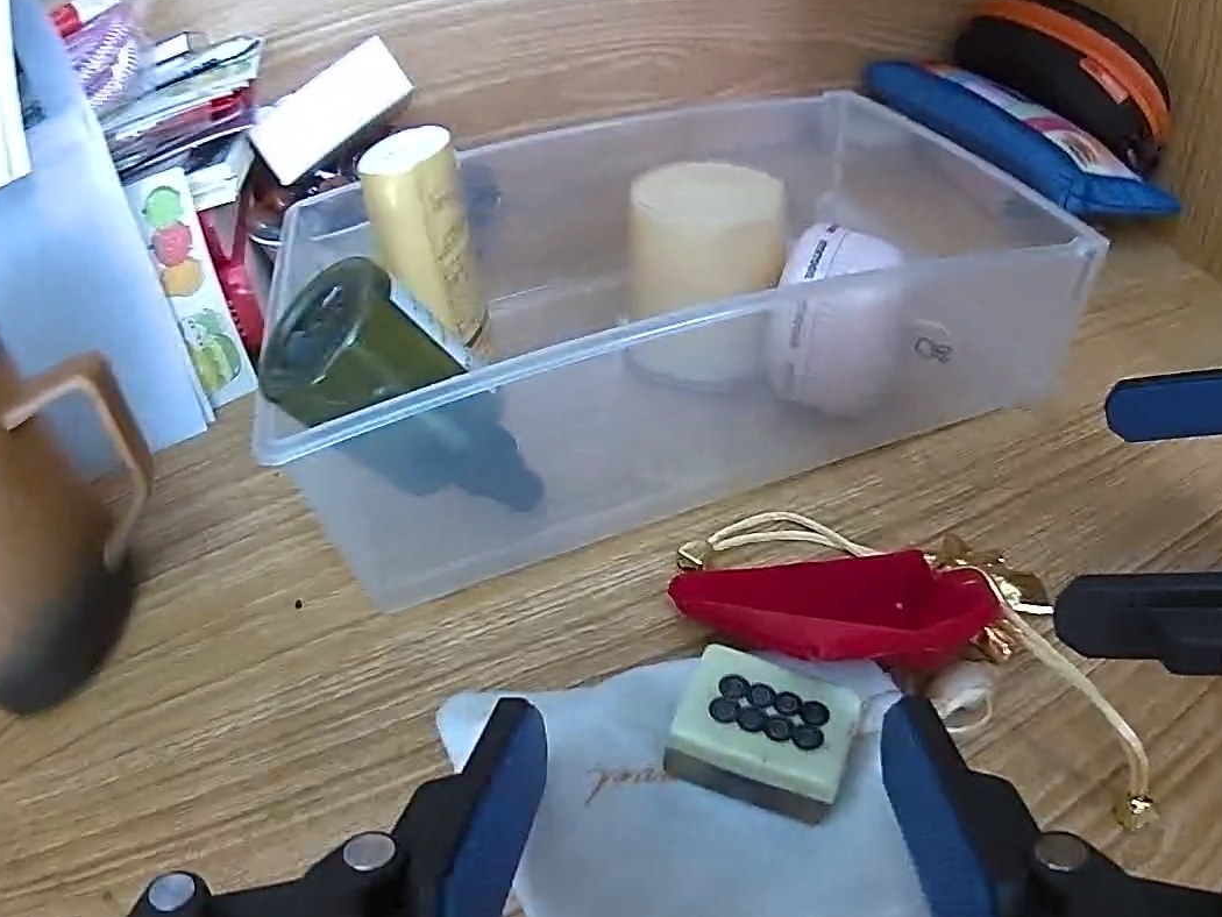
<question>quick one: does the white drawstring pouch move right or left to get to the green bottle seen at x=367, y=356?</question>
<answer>Left</answer>
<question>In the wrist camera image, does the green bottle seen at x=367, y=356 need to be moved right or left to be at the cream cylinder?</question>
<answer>Right</answer>
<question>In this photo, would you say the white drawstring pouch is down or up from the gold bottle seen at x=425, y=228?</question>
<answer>Down</answer>
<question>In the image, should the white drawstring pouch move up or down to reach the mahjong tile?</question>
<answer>Up</answer>
